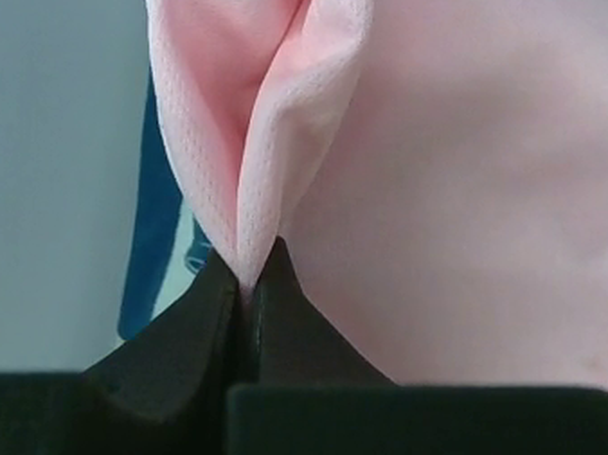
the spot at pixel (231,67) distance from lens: 12 centimeters.
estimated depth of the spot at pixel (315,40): 12 centimeters.
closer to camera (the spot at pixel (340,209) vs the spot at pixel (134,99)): The spot at pixel (340,209).
